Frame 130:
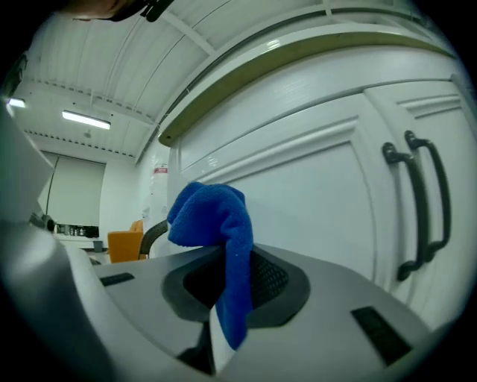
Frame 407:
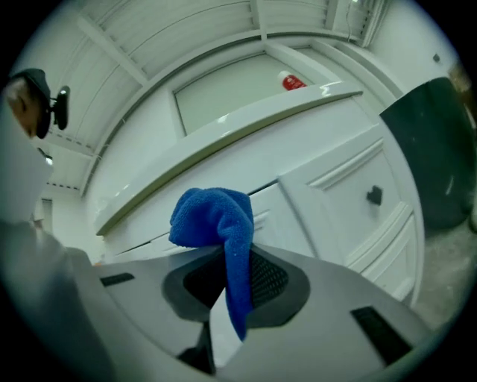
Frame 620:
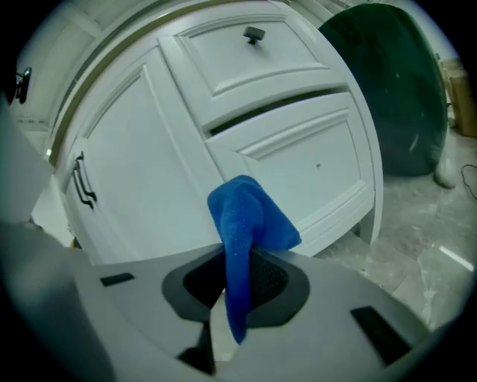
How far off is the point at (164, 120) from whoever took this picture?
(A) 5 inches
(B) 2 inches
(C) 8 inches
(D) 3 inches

A

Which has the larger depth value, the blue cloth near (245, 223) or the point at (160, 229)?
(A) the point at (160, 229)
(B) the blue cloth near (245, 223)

A

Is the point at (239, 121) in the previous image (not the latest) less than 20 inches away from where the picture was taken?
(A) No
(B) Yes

B

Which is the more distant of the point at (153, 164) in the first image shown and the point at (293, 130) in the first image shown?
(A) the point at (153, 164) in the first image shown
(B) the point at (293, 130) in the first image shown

A

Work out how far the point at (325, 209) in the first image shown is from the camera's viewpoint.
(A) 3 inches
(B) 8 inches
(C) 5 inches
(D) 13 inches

A

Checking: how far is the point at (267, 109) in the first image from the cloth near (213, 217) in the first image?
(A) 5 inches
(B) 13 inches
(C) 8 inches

A

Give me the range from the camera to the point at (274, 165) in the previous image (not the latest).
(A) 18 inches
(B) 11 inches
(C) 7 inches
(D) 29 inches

C

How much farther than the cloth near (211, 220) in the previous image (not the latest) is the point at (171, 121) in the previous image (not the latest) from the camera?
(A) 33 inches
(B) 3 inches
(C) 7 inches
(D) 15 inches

A

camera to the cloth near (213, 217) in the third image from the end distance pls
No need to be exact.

4 inches.

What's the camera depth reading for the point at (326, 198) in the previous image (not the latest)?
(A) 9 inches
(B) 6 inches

B

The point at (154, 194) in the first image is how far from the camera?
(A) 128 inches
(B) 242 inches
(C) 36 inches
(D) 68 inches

C

